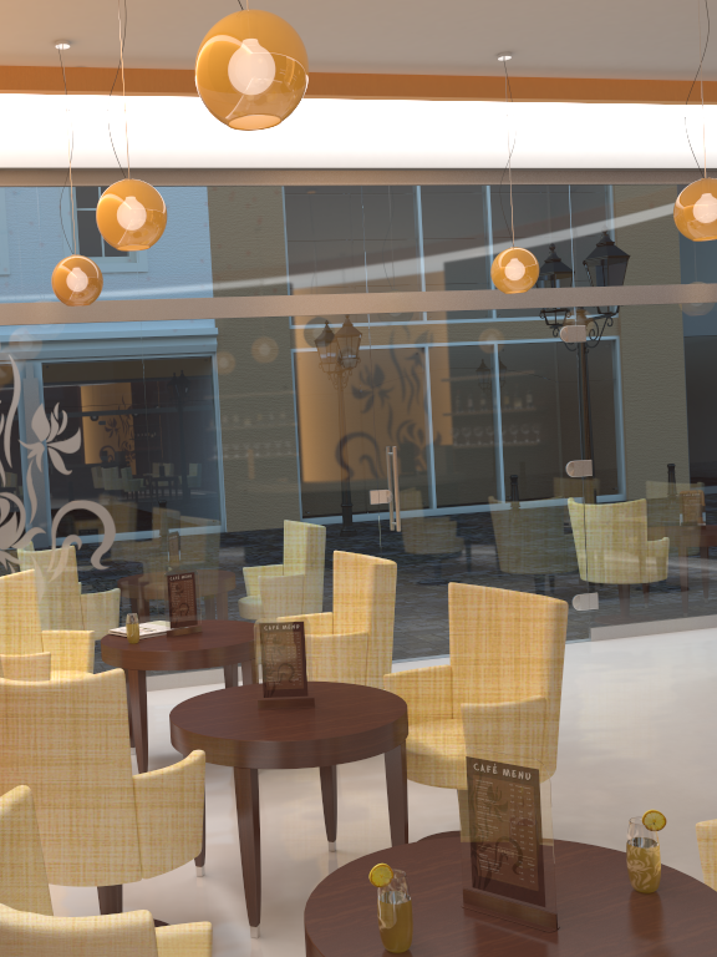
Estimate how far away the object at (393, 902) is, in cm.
213.1
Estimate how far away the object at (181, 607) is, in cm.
572.3
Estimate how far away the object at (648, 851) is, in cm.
233.4
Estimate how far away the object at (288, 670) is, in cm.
406.9
